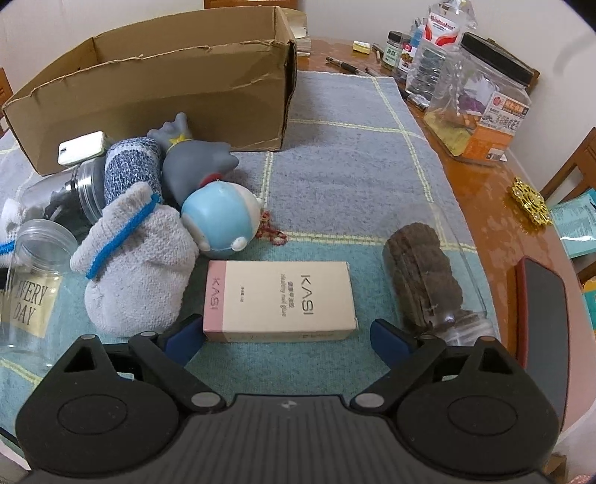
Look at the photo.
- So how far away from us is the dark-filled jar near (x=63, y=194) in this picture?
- 147 millimetres
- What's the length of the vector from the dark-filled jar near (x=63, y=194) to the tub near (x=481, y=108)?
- 387 millimetres
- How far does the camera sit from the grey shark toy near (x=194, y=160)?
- 174 millimetres
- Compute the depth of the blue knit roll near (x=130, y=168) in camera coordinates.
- 146 millimetres
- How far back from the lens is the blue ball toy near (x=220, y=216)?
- 150 millimetres
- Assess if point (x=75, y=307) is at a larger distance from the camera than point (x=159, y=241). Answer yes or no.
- yes
